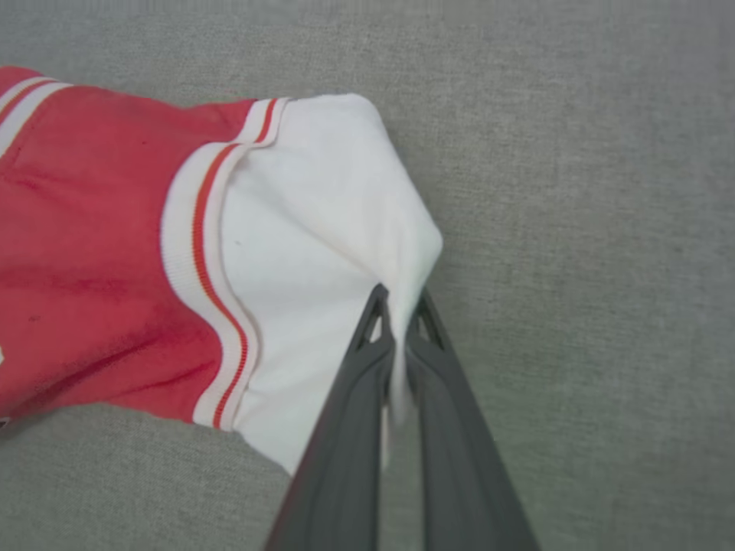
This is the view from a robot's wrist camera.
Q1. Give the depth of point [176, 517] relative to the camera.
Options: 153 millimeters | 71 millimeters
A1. 153 millimeters

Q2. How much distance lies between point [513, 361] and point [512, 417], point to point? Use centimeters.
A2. 2.0 centimeters

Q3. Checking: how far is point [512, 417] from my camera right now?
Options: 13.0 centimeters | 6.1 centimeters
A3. 13.0 centimeters

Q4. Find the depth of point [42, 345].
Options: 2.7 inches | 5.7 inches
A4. 5.7 inches

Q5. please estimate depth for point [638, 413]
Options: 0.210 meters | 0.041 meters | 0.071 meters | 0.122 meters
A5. 0.122 meters

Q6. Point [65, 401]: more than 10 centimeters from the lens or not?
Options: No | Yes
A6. Yes

